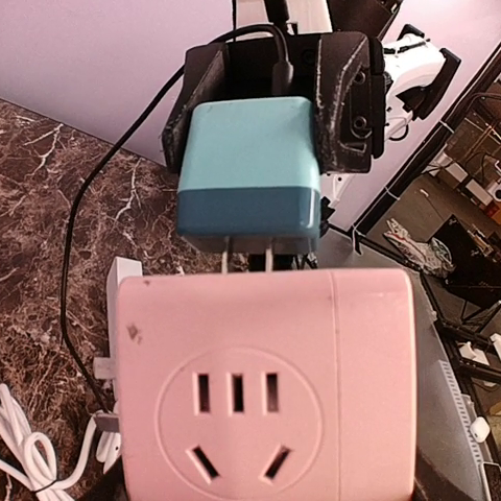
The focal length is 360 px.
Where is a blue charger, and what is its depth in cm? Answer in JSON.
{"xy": [249, 180], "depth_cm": 9.6}
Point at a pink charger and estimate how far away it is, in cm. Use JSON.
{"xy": [266, 385], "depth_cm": 6.2}
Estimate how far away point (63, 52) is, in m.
0.552
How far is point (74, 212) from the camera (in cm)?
43.5
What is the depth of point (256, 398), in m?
0.061
